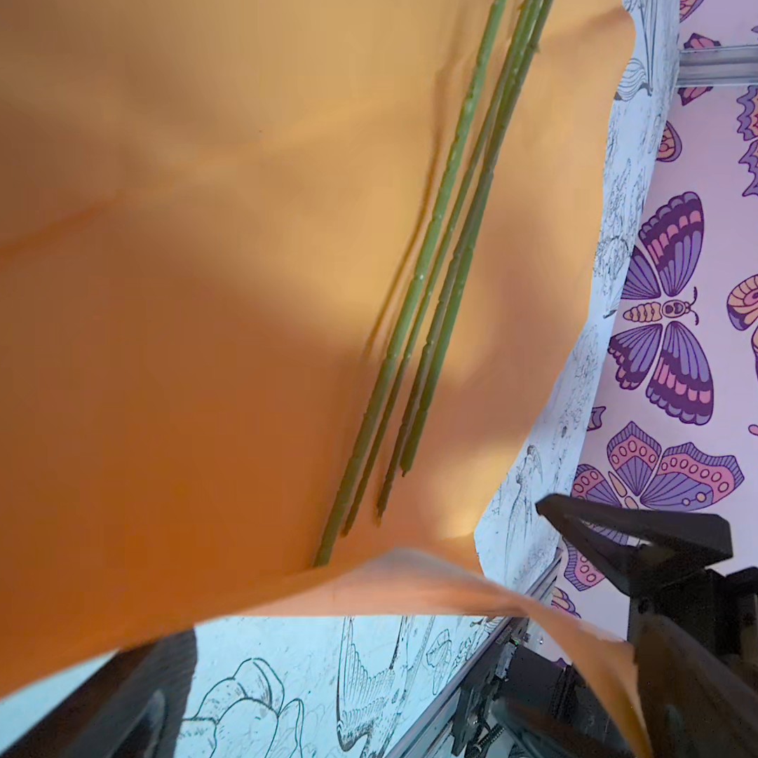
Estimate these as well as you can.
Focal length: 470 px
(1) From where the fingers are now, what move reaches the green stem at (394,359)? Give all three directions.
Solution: Left 5 millimeters, then up 7 millimeters, then forward 113 millimeters.
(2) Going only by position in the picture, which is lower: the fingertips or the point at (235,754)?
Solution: The point at (235,754).
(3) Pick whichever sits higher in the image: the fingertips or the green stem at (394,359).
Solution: The green stem at (394,359).
